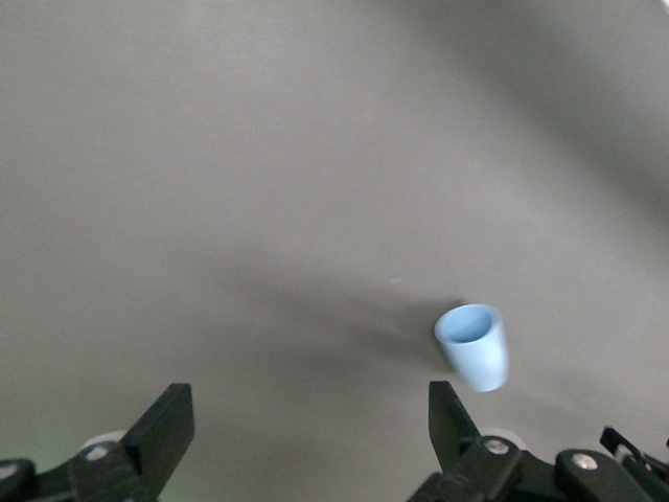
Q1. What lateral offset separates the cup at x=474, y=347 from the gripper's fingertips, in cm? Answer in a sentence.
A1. To be in line with the cup at x=474, y=347, the fingertips should slide 18.3 cm to the right.

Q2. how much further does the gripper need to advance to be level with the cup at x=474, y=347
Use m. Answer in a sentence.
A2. The cup at x=474, y=347 lies ahead of the gripper tips, along the gripper axis, by 0.343 m.

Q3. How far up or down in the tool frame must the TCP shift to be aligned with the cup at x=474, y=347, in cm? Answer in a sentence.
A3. In the gripper frame, the vertical correction needed to align with the cup at x=474, y=347 is 8.5 cm down.

